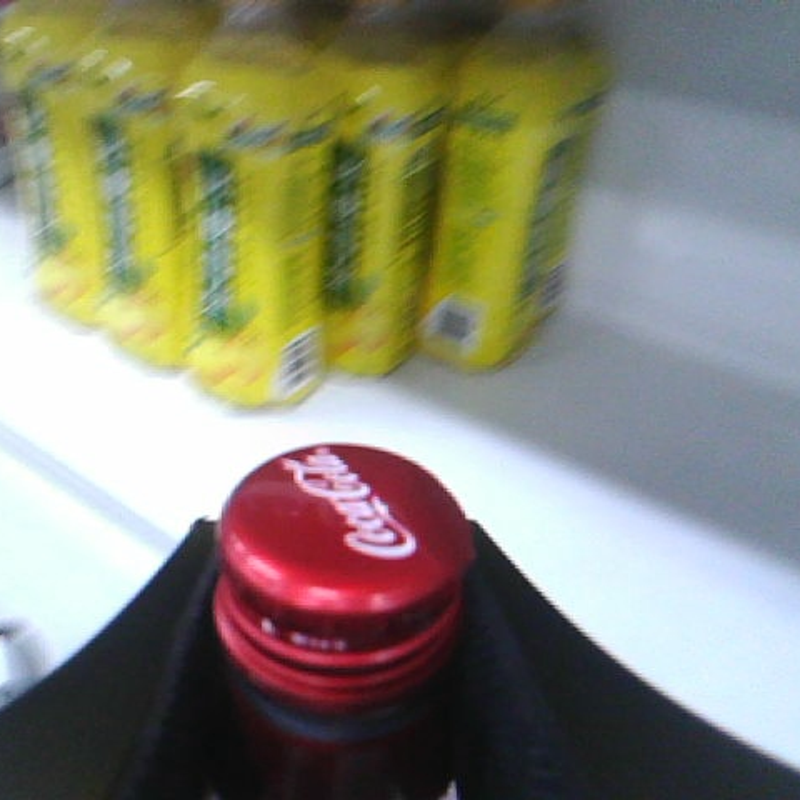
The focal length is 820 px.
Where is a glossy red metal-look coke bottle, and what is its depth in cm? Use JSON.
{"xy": [344, 542], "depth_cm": 8.5}
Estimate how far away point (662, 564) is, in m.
0.360
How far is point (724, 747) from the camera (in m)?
0.064
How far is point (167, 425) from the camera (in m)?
0.413
